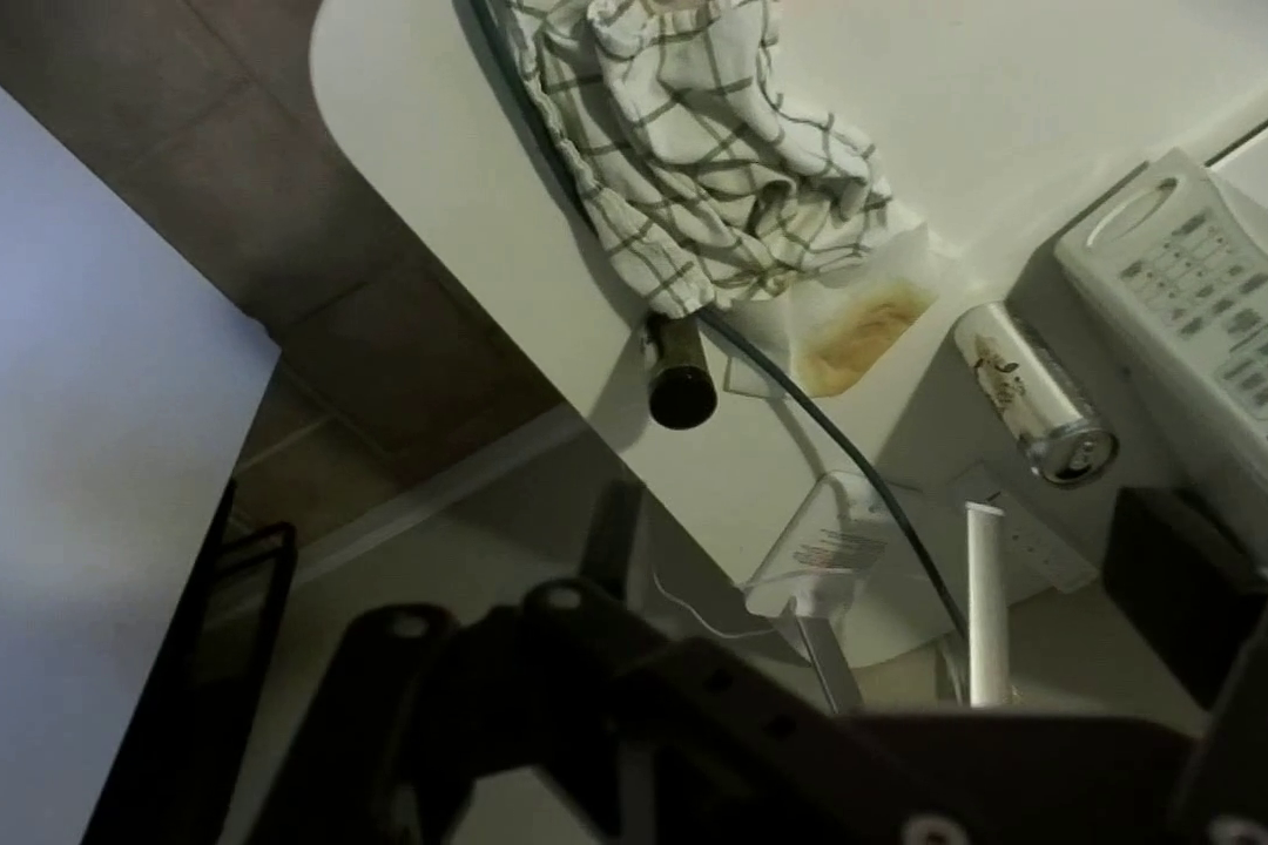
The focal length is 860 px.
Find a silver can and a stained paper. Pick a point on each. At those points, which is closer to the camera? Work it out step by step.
Silver can: at (1032, 393), depth ≈ 57.8 cm
Stained paper: at (862, 339), depth ≈ 65.4 cm
Depths: 57.8 < 65.4
Answer: silver can
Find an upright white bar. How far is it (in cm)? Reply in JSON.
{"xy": [989, 604], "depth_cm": 59.7}
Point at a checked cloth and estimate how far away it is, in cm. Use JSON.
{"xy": [715, 153], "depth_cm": 49.2}
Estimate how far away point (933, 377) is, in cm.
69.4
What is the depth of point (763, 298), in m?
0.589
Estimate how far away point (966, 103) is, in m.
0.552
